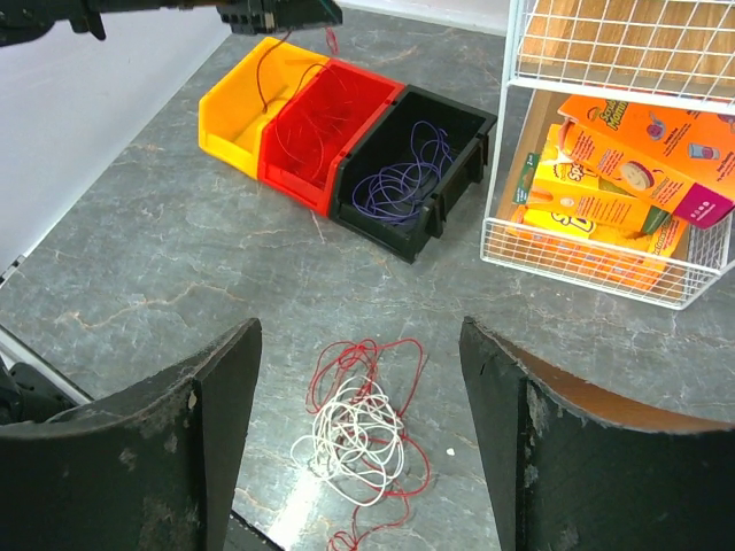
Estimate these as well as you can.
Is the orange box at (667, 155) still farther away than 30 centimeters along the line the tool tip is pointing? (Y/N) N
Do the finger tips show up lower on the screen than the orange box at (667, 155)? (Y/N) Y.
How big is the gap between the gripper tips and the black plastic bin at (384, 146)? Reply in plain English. My estimate: 42.0 centimeters.
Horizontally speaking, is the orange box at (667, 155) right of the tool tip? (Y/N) Y
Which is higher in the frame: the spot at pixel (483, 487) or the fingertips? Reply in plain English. The fingertips are higher in the frame.
